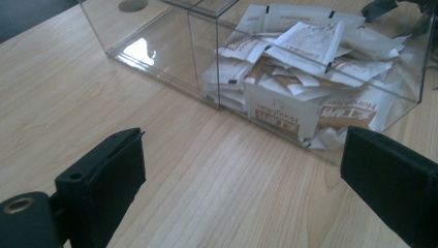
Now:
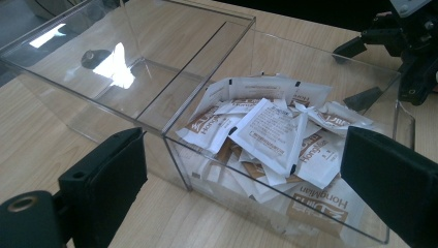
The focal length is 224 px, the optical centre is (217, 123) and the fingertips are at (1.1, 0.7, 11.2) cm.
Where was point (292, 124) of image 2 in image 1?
[328, 33]
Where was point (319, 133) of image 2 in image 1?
[350, 55]
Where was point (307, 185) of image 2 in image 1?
[336, 98]
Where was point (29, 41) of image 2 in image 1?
out of view
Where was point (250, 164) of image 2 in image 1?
[283, 77]
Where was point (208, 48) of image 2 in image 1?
out of view
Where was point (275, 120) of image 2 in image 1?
[310, 35]
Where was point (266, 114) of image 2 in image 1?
[301, 32]
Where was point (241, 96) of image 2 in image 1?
[274, 29]
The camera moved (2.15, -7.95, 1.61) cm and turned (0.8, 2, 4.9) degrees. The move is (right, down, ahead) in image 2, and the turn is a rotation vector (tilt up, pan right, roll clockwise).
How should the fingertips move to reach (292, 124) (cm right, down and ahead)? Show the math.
Same point in image 1: (328, 33)
Lens distortion: small
With the camera's turn undone = (328, 33) rotated by (-0.8, -2, -4.9) degrees = (310, 29)
Shift in y = 29 - 124 = -95 px
Pixels from centre = 29 - 123 = -94 px
Depth = (focal length * move down - pixels from centre * move ahead) / shift = (224 * (-7.95) - (-94) * 1.61) / (-95) = (-1780.8 - (-151.34)) / (-95) = -1629.46 / (-95) = 17.2 cm
Right of the camera = (x - centre x) * depth / focal length = (292 - 217) * 17.2 / 224 = 5.8 cm
Down from the camera = (y - centre y) * depth / focal length = (124 - 123) * 17.2 / 224 = 0.1 cm
From the fingertips = (right, down, depth) - fingertips = (5.8, 0.1, 17.2) - (1.1, 0.7, 11.2) = (4.7, -0.6, 6.0) cm
If I closed now, would that point be between the fingertips? no
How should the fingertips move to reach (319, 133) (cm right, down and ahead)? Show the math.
Same point in image 1: (350, 55)
Lens distortion: small
With the camera's turn undone = (350, 55) rotated by (-0.8, -2, -4.9) degrees = (333, 49)
Shift in y = 49 - 133 = -84 px
Pixels from centre = 49 - 123 = -74 px
Depth = (focal length * move down - pixels from centre * move ahead) / shift = (224 * (-7.95) - (-74) * 1.61) / (-84) = (-1780.8 - (-119.14)) / (-84) = -1661.66 / (-84) = 19.8 cm
Right of the camera = (x - centre x) * depth / focal length = (319 - 217) * 19.8 / 224 = 9.0 cm
Down from the camera = (y - centre y) * depth / focal length = (133 - 123) * 19.8 / 224 = 0.9 cm
From the fingertips = (right, down, depth) - fingertips = (9.0, 0.9, 19.8) - (1.1, 0.7, 11.2) = (7.9, 0.2, 8.6) cm
If I closed now, would that point be between the fingertips? no
